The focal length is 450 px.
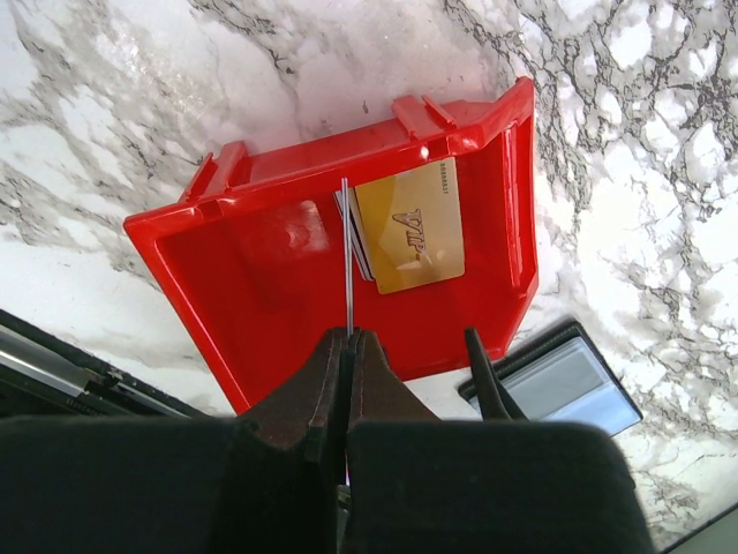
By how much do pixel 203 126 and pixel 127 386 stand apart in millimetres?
199

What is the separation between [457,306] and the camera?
10.33 inches

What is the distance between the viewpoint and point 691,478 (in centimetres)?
47.7

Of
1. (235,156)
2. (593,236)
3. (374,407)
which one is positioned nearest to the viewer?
(374,407)

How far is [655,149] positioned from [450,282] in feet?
0.471

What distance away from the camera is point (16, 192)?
0.236 metres

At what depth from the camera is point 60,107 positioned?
0.710 feet

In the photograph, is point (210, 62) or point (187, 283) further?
point (210, 62)

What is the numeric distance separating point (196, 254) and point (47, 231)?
0.109 m

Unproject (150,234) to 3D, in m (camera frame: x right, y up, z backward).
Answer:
(-0.086, 0.018, -0.174)

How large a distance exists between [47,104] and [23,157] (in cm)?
3.3

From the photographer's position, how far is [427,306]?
26.7 cm

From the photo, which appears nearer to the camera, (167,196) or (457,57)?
(457,57)

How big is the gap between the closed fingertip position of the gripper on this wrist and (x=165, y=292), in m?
0.092

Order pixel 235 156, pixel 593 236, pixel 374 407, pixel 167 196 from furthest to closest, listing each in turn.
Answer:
1. pixel 593 236
2. pixel 167 196
3. pixel 235 156
4. pixel 374 407

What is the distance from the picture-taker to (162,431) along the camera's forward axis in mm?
34

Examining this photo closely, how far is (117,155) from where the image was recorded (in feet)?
0.759

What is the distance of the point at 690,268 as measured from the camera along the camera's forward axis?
31.7cm

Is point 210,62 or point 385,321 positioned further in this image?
point 385,321

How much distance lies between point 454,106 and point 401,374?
136mm

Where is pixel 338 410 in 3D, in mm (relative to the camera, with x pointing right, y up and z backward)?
(-7, -24, -85)

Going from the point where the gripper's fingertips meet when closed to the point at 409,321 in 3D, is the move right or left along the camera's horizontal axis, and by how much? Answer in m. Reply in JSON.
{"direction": "right", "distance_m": 0.028}

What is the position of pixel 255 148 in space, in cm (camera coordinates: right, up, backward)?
(-6.2, 7.1, -23.8)

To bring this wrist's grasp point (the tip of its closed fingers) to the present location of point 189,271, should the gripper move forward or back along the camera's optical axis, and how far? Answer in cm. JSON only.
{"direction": "forward", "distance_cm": 4.9}

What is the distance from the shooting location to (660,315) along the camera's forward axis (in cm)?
33.9

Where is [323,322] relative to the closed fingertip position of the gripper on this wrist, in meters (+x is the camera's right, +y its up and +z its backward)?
(-0.024, -0.006, -0.128)

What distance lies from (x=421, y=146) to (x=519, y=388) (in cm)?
23.8
